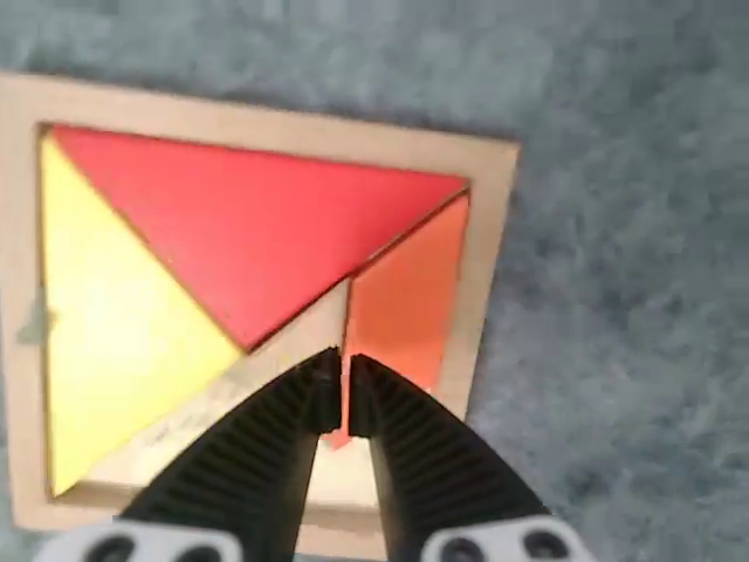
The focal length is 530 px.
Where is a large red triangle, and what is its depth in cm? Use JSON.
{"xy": [269, 223], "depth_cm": 12.6}
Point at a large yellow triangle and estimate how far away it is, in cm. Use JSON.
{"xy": [105, 315], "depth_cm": 13.2}
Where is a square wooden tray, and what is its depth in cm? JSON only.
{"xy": [490, 234], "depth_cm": 13.0}
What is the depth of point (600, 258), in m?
0.14
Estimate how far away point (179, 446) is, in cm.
15.0
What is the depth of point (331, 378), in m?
0.12
